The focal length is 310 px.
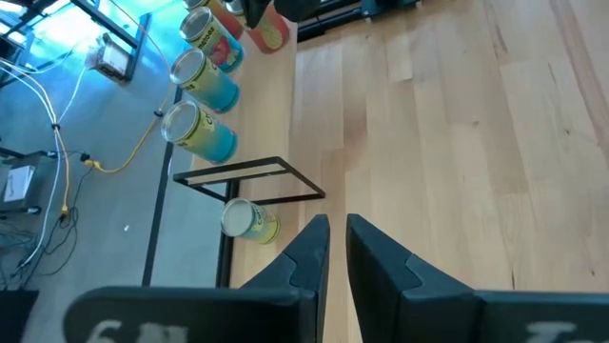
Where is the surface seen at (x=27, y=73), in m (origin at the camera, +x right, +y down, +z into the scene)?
(-3.311, -1.192, 3.607)

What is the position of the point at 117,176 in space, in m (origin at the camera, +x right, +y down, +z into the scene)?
(-1.407, 0.015, 2.270)

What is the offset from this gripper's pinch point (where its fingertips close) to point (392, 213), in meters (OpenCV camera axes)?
(0.134, 0.047, 0.410)

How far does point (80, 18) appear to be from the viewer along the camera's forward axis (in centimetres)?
357.1

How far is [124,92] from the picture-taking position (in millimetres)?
2644

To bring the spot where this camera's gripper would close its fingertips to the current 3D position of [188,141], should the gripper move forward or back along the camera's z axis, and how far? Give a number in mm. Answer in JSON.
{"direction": "forward", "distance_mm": 337}

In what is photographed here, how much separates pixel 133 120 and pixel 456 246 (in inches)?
102.44

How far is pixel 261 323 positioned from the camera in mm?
36

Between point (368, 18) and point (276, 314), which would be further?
point (368, 18)

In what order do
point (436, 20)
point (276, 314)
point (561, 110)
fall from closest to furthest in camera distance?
point (276, 314) → point (561, 110) → point (436, 20)

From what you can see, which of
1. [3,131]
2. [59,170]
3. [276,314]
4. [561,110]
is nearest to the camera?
[276,314]

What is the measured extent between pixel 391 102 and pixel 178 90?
2133 mm

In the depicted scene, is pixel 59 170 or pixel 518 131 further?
pixel 59 170

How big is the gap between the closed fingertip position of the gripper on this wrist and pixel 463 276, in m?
0.422

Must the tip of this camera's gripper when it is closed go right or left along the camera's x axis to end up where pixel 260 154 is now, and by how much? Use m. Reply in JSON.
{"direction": "left", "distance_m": 0.085}

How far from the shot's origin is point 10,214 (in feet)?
8.887

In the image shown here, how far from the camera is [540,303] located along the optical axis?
3.5cm

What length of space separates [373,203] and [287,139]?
0.190m

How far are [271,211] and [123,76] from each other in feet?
9.004

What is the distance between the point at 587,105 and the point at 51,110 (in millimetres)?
4046

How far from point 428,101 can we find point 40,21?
5.284 m

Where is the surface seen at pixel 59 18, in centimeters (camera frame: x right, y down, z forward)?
(-308.9, -194.7, 380.4)

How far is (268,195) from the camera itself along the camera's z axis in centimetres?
63.7

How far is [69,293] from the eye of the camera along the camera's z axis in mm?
2044

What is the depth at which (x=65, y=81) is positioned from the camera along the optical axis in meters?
3.204

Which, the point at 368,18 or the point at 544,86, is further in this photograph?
the point at 368,18

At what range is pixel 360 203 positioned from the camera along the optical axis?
55.1 centimetres
